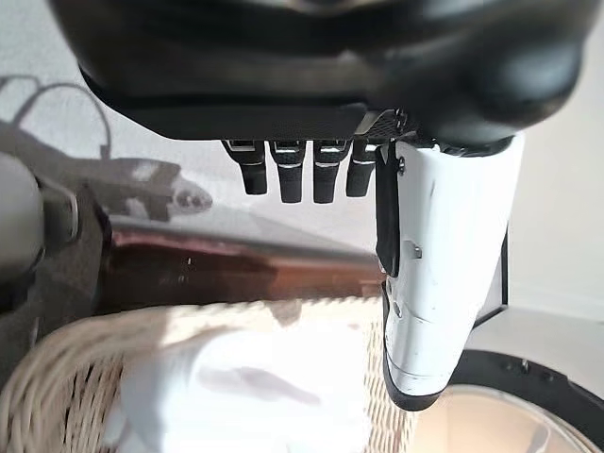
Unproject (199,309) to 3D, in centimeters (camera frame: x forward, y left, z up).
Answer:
(15.8, 5.9, -4.5)

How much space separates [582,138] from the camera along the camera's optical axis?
116.5 cm

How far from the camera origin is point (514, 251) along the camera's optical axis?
1406mm

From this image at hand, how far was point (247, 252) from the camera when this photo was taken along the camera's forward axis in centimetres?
23.6

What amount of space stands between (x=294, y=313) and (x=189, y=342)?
2.64 inches

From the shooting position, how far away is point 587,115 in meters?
1.140

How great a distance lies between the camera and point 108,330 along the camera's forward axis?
0.130 metres

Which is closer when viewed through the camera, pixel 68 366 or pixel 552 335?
pixel 68 366

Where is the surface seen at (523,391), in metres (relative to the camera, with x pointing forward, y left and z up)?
(0.417, -0.289, -0.232)

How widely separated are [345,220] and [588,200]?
109.9 cm

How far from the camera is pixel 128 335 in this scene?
0.133 m

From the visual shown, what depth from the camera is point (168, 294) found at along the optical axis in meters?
0.195

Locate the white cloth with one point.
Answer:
[244, 395]

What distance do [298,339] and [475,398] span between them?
351mm

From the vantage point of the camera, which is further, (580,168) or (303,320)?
(580,168)

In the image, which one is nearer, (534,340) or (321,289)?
(321,289)

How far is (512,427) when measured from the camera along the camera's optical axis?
0.391 metres

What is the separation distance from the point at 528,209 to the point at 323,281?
140.7cm
